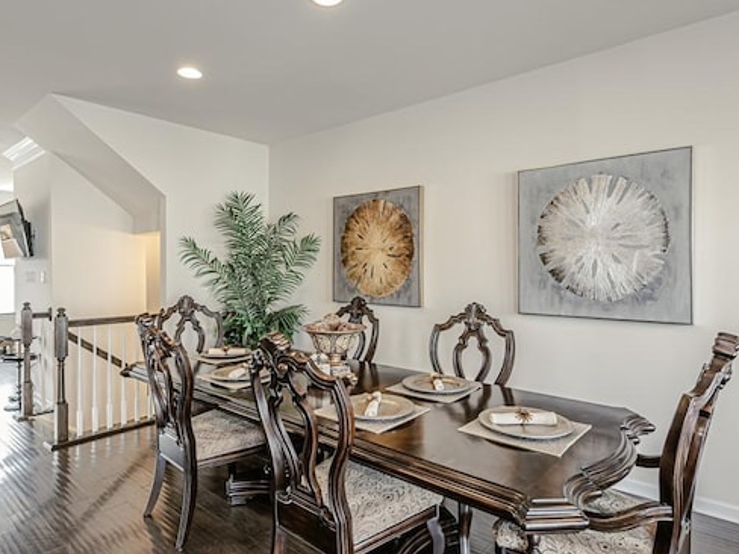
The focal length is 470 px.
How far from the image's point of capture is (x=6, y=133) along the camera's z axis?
485cm

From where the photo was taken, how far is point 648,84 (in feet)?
9.16

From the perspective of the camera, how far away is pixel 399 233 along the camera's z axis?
400 centimetres

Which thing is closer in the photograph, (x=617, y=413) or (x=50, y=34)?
(x=617, y=413)

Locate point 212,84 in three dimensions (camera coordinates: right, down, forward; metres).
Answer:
(-1.16, -1.43, 3.48)

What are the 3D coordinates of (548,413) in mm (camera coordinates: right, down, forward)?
(706, 538, 1870)

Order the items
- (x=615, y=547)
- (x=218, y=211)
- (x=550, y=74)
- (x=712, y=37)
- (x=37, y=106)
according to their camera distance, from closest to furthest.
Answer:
(x=615, y=547) → (x=712, y=37) → (x=550, y=74) → (x=37, y=106) → (x=218, y=211)

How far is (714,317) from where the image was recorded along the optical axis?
103 inches

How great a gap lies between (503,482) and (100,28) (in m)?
3.03

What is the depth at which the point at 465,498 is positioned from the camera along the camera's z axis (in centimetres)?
145

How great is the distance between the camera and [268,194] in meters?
5.27

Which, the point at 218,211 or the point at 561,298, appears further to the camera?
the point at 218,211

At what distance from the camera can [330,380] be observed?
1501mm

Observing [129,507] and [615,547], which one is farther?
[129,507]

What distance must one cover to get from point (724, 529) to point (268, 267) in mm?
3932

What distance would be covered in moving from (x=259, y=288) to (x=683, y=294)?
11.5ft

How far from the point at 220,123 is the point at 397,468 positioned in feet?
12.5

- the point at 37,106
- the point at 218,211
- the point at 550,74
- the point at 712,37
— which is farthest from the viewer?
the point at 218,211

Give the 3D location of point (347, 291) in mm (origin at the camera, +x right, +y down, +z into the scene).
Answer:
(-205, 133, 4444)

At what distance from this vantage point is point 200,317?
15.4 feet

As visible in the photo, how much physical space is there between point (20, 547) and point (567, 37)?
4055 mm

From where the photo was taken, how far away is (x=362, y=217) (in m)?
4.29

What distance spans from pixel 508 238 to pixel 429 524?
205 cm
